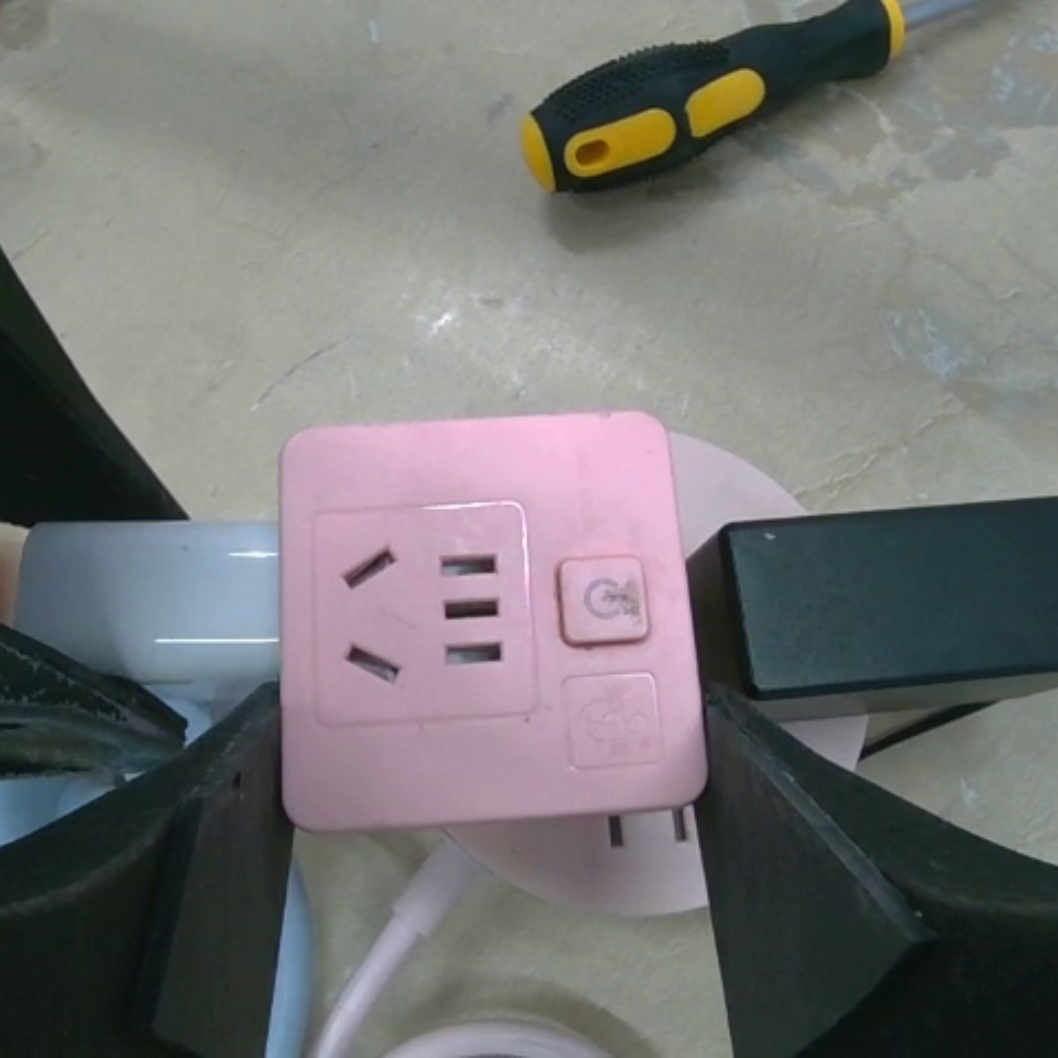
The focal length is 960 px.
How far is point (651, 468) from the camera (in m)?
0.144
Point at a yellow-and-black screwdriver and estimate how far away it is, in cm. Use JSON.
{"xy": [655, 104], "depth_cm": 23.7}
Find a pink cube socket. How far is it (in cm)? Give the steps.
Pixel: (492, 699)
Edge pixels: (282, 632), (689, 610)
Size in the image = √((689 - 282)² + (632 - 610)²) = 408 px
Actual size ≈ 5.8 cm
Depth = focal length · actual size / size in the image = 960 · 5.8 / 408 = 13.6 cm
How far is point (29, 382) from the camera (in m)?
0.140
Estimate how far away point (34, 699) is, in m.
0.127
